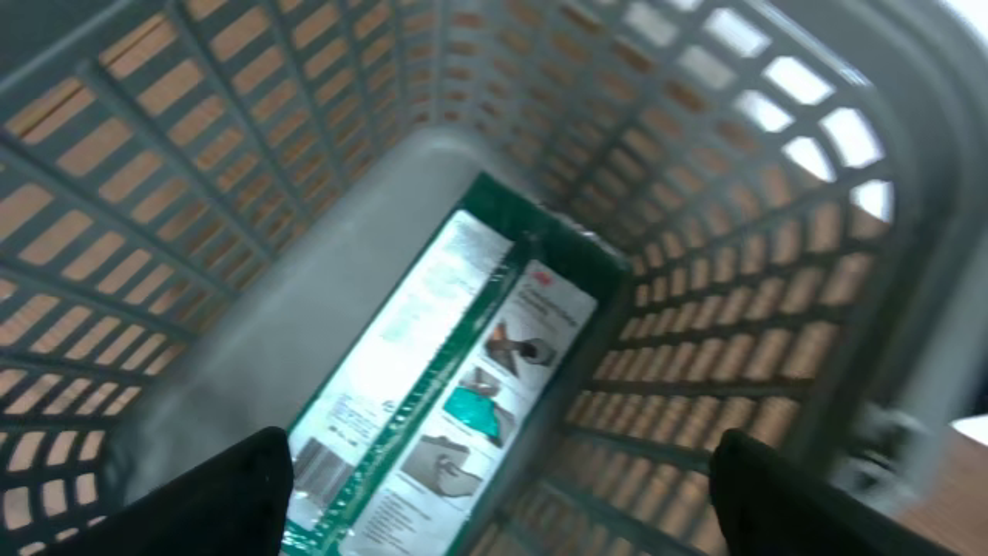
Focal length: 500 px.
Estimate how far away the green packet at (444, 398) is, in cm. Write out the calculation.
Actual size ≈ 12.9 cm
Endpoints: (355, 343), (513, 441)
Apparent size = √((513 − 355)² + (441 − 343)²) = 186 px
Depth = focal length × actual size ÷ apparent size = 500 × 12.9 ÷ 186 = 34.7 cm
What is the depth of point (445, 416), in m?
0.346
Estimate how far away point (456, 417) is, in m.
0.347
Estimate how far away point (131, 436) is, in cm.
31.9
